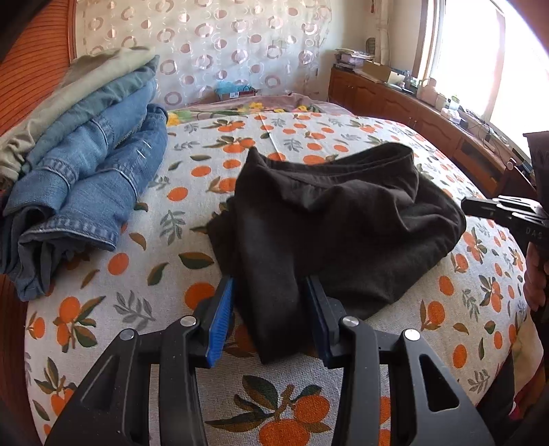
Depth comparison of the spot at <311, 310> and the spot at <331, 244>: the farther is the spot at <331, 244>.
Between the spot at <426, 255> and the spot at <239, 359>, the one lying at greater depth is the spot at <426, 255>.
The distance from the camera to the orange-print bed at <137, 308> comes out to 11.6cm.
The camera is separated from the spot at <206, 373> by 9.6cm.
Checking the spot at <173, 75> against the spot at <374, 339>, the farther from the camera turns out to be the spot at <173, 75>.
